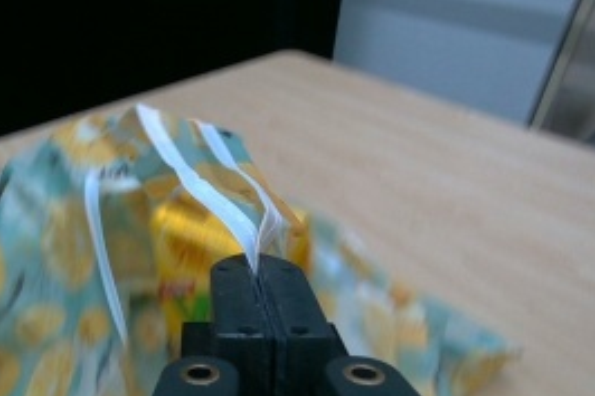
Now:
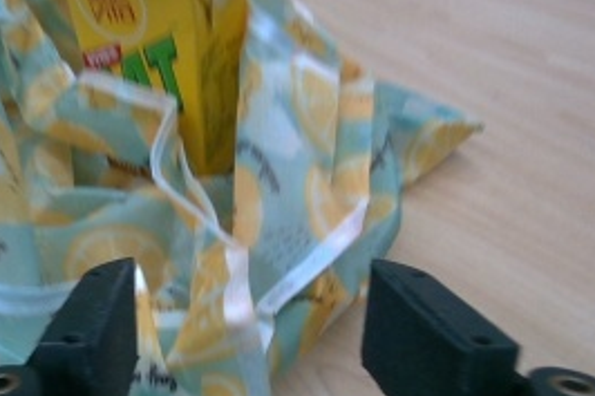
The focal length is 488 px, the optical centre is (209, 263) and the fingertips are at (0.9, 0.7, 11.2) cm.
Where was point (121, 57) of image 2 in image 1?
[196, 290]
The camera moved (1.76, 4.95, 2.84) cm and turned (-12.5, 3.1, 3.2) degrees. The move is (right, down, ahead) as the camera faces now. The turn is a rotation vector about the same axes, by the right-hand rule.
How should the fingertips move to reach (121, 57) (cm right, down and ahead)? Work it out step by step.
Same point in image 1: (196, 290)
Lens distortion: small
Without the rotation = (196, 290) rotated by (12.5, -3.1, -3.2) degrees = (168, 184)
Shift in y = 184 - 57 = 127 px
Pixels from centre = 184 - 263 = -79 px
Depth = (focal length * move down - pixels from centre * move ahead) / shift = (488 * 4.95 - (-79) * 2.84) / 127 = (2415.6 - (-224.36)) / 127 = 2639.96 / 127 = 20.8 cm
Right of the camera = (x - centre x) * depth / focal length = (121 - 209) * 20.8 / 488 = -3.8 cm
Down from the camera = (y - centre y) * depth / focal length = (57 - 263) * 20.8 / 488 = -8.8 cm
Offset = (right, down, depth) - fingertips = (-3.8, -8.8, 20.8) - (0.9, 0.7, 11.2) = (-4.7, -9.5, 9.6) cm
Between the fingers? no
